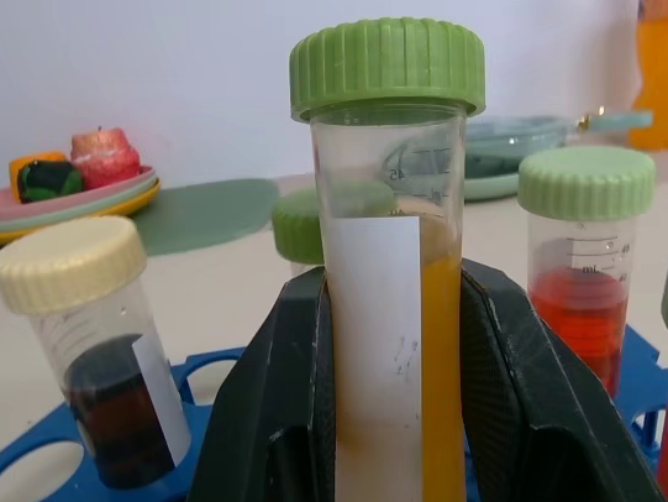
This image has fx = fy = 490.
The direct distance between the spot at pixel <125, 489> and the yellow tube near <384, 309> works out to 4.4 inches.
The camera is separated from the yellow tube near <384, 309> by 3.1 inches.
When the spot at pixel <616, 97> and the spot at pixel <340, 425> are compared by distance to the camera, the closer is the spot at pixel <340, 425>.
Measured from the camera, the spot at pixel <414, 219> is 3.0 inches away.
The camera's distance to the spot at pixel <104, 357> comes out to 5.3 inches.
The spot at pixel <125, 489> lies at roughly 5.6 inches from the camera.
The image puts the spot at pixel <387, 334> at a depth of 3.2 inches.
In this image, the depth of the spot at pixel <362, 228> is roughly 3.1 inches.
